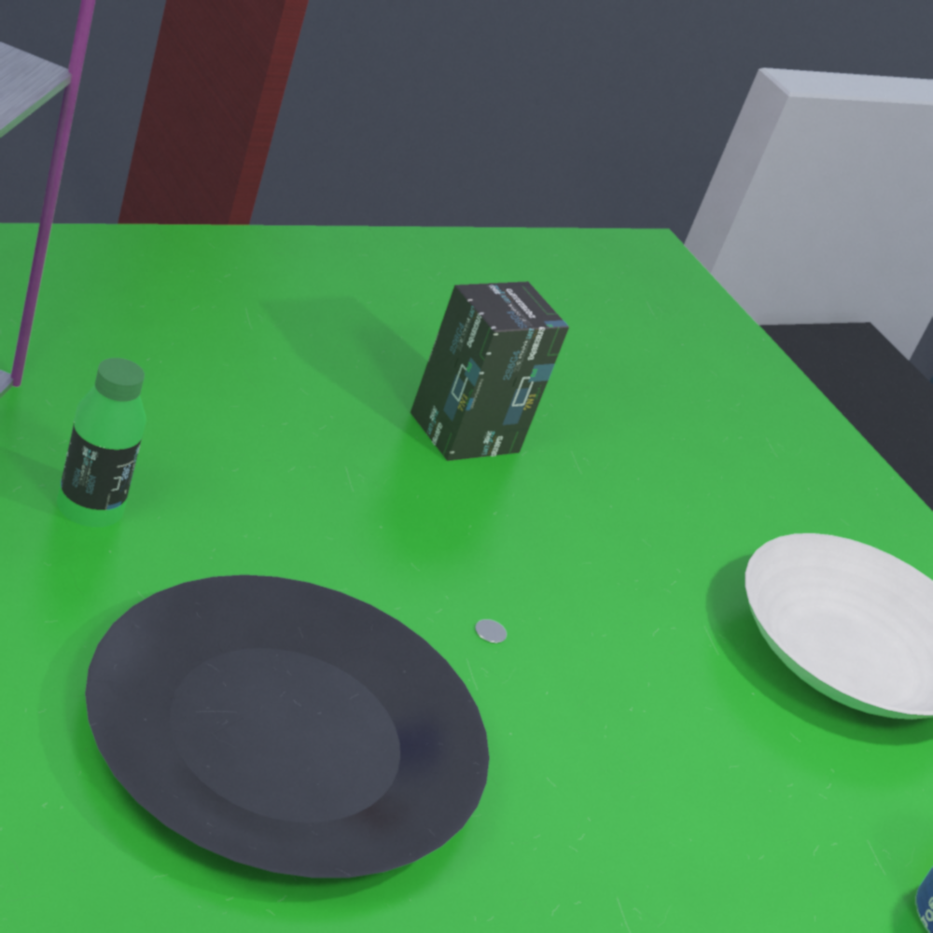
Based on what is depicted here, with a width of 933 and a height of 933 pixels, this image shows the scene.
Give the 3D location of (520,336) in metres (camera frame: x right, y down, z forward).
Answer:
(0.040, -0.097, 1.353)

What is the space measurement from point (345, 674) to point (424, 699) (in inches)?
2.13

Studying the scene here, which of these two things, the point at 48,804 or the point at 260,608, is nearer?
the point at 48,804

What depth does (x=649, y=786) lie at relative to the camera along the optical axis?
1.185 meters

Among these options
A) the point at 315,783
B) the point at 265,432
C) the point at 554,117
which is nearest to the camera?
the point at 315,783

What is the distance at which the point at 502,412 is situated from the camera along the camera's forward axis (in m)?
1.401

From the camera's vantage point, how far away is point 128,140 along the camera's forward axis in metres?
3.112

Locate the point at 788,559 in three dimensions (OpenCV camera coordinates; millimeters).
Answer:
(246, 71, 1393)

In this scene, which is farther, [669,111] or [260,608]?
[669,111]

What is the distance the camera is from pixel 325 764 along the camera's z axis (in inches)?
43.64

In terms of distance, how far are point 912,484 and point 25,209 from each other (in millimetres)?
1407

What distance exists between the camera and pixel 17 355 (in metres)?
1.303

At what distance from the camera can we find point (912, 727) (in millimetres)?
1317

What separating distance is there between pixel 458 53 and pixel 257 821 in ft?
9.764

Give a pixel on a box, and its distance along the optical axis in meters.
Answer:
(488, 369), 1.360 meters

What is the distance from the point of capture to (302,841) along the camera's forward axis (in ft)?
3.434

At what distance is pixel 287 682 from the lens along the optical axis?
115.5 centimetres

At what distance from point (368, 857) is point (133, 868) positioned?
132 millimetres

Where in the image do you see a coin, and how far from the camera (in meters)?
(491, 631), 1.258 meters
